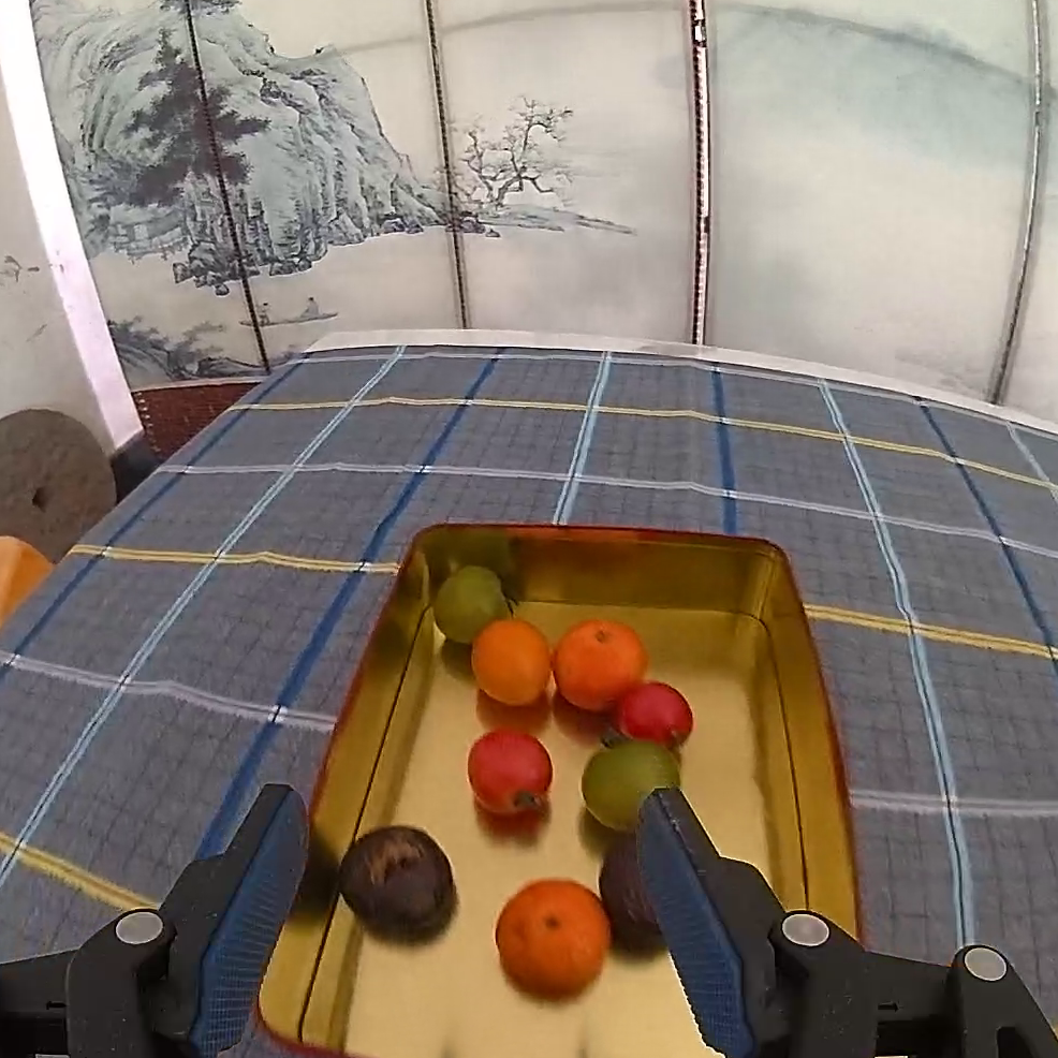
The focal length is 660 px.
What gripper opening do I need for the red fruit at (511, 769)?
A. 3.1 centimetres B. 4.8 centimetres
A
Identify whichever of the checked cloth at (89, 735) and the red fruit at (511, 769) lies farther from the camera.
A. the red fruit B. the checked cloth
B
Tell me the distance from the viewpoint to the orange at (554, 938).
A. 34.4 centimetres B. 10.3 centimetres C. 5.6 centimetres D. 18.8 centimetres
D
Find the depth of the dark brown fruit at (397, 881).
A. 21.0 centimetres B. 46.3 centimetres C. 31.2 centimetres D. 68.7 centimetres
A
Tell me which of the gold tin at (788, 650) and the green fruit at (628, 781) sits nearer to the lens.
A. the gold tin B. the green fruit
B
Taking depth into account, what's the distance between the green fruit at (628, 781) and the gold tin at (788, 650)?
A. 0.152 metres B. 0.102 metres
B
